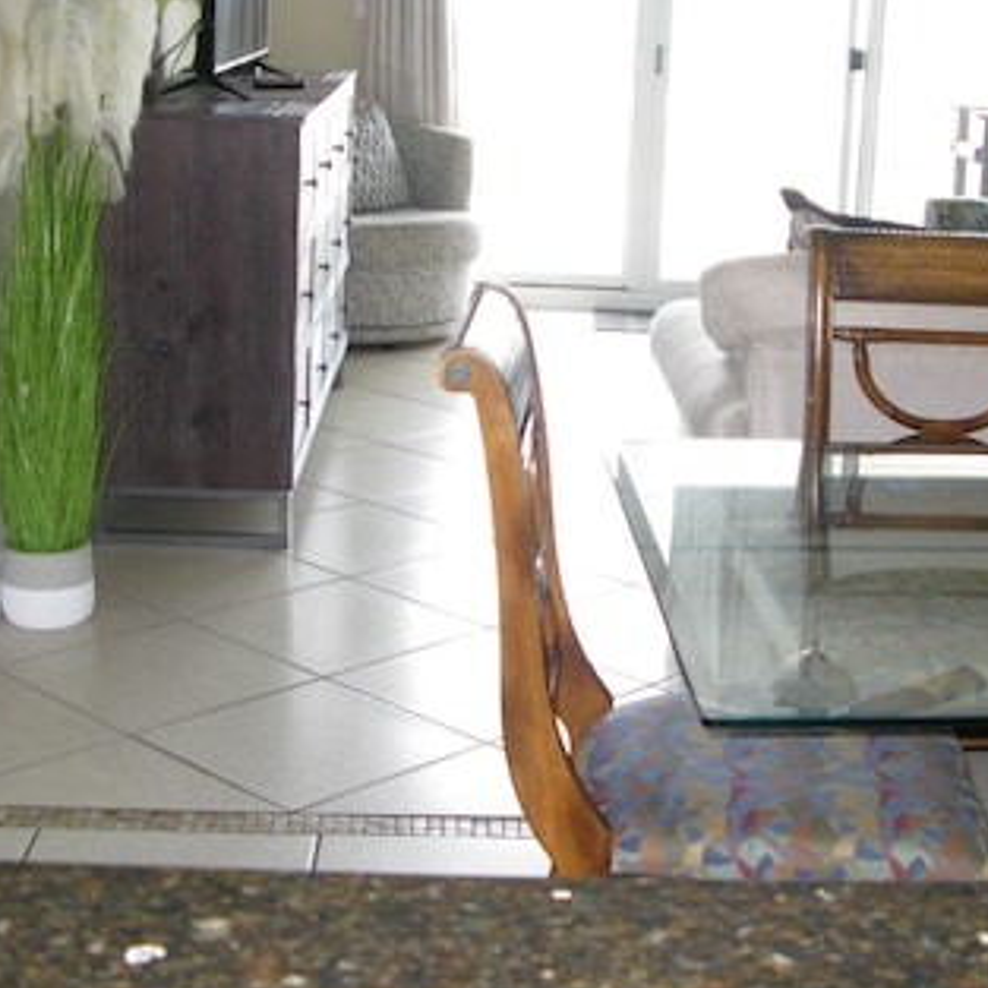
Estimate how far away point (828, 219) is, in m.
4.531
